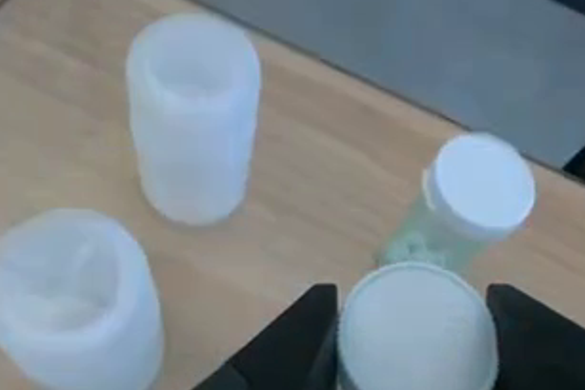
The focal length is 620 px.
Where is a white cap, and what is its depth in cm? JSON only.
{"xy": [479, 189], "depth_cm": 14.7}
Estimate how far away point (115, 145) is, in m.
0.196
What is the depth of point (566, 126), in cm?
146.3
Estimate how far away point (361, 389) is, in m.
0.091
